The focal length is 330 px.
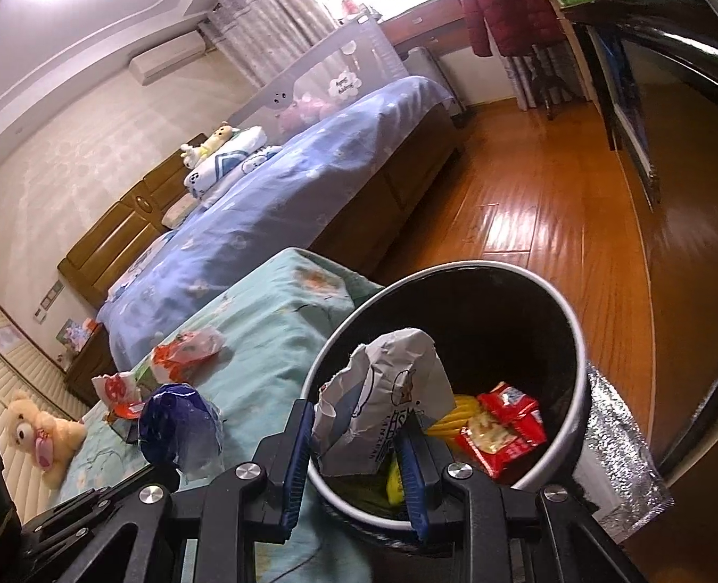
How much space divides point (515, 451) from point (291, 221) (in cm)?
75.5

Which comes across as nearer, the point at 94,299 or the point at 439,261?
the point at 439,261

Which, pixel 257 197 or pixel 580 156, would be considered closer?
pixel 257 197

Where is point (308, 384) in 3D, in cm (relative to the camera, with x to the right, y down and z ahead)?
(-3.7, 6.8, 23.5)

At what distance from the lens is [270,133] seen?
2.21 meters

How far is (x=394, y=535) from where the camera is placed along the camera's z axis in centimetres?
12.6

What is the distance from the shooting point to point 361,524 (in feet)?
0.45

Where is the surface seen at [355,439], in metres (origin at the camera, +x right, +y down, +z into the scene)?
(-0.001, 0.044, 0.091)

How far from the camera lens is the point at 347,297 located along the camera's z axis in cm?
40.4

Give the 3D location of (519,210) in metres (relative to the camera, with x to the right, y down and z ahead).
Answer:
(0.556, -0.291, 1.028)

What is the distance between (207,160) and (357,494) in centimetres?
191.8

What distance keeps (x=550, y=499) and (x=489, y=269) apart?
0.19 m

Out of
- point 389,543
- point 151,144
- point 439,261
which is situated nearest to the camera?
point 389,543

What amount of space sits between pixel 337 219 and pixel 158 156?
2.31 m

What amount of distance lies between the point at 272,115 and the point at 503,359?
2378 millimetres

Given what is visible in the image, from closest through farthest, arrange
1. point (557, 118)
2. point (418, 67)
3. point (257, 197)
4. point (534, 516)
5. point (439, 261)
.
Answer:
point (534, 516), point (257, 197), point (439, 261), point (557, 118), point (418, 67)

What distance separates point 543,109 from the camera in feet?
5.21

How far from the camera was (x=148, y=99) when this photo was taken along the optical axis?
6.995ft

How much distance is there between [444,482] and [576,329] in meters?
0.13

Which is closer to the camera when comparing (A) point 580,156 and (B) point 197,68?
(A) point 580,156

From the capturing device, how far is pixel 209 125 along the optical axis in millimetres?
2576

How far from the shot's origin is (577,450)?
0.428 ft

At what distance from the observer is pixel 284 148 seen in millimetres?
1675
